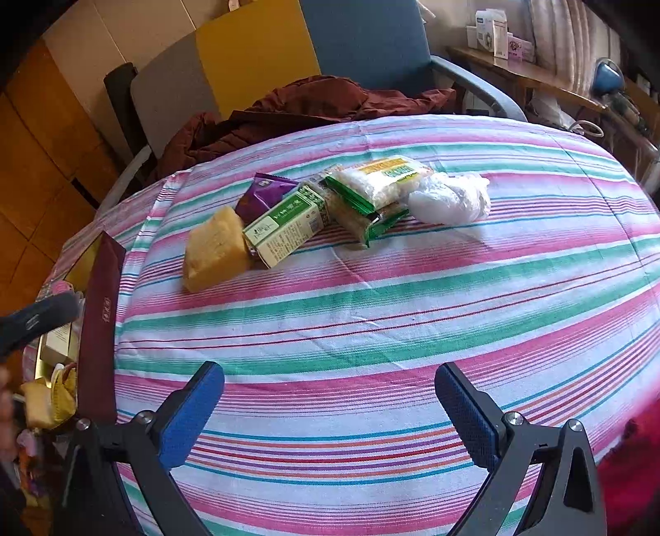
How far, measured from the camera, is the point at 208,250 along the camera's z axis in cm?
20.3

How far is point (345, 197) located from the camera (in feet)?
0.648

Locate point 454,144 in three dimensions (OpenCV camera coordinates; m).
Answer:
(0.159, -0.182, 0.254)

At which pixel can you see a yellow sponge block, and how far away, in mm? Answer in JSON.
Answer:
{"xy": [215, 248], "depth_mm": 202}

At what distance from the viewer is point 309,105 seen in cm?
38.1

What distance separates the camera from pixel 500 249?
17.7cm

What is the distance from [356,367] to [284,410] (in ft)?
0.185

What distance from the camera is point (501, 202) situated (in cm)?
19.9

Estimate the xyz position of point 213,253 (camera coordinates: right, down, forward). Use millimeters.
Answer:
(-99, -30, 200)

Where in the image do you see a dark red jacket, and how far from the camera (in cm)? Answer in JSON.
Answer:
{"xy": [297, 107], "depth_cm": 38.6}

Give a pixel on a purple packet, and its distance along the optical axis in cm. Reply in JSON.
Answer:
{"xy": [264, 195], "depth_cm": 22.9}

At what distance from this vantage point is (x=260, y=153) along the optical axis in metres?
0.326

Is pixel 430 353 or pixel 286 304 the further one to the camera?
pixel 286 304

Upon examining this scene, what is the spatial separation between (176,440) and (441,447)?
140mm

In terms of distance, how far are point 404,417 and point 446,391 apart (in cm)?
5.5

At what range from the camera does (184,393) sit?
0.079 metres

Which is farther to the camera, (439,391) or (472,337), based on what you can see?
(472,337)

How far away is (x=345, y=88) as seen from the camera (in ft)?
1.204

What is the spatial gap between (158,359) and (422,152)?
0.359 meters

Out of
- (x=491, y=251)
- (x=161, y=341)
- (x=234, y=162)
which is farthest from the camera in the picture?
(x=234, y=162)

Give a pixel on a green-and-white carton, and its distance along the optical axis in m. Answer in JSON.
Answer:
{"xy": [287, 226], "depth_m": 0.197}

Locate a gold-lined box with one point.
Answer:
(99,326)

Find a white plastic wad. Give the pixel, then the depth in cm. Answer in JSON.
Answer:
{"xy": [450, 198], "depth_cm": 17.1}
